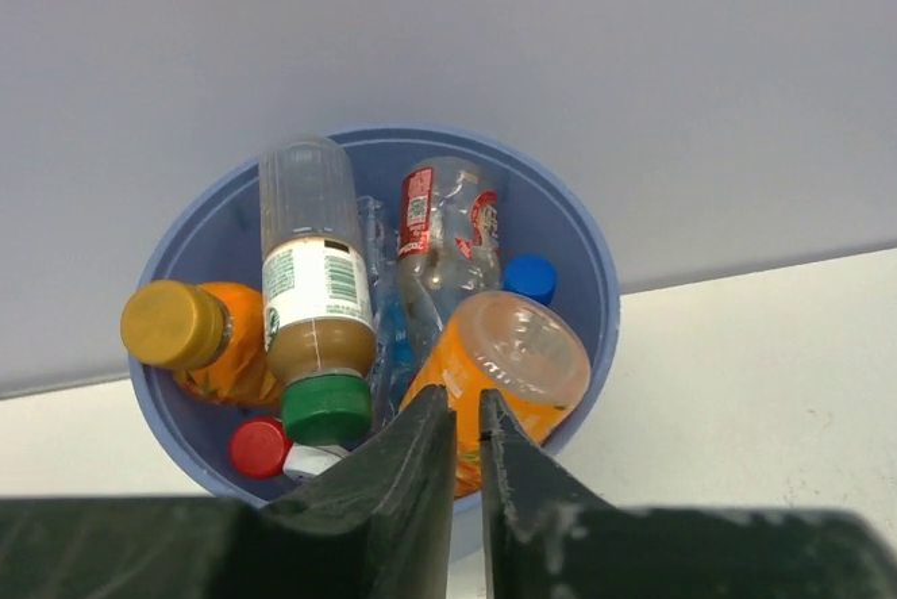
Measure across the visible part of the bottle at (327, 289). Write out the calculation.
True size ≈ 4.9 cm
Edge pixels: (264, 293), (368, 288)
Apparent size = √((368 - 264)² + (293 - 288)²) = 104 px
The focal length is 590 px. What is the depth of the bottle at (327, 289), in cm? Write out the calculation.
Distance = focal length · true size / apparent size = 590 · 4.9 / 104 = 27.8 cm
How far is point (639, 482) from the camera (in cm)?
52.4
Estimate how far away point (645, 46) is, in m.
0.381
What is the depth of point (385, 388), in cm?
30.3
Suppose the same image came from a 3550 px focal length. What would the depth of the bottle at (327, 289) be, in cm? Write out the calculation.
Distance = focal length · true size / apparent size = 3550 · 4.9 / 104 = 167.3 cm
